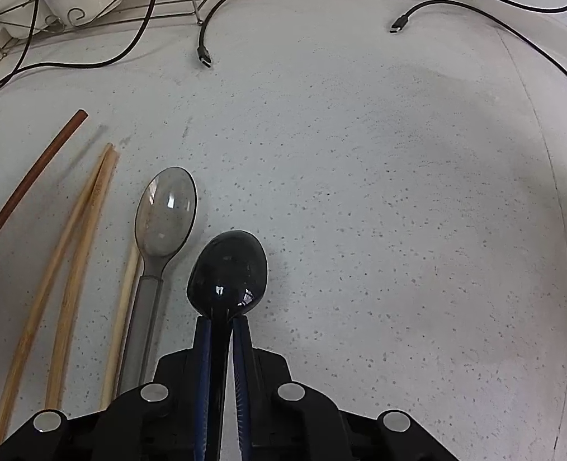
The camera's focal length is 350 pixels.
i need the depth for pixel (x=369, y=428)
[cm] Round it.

7

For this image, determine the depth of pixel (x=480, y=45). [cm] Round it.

25

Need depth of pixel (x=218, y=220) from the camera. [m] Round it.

0.17

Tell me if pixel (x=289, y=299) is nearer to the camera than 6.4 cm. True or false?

false

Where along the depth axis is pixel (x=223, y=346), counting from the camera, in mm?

118

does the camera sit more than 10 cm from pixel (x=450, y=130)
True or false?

true

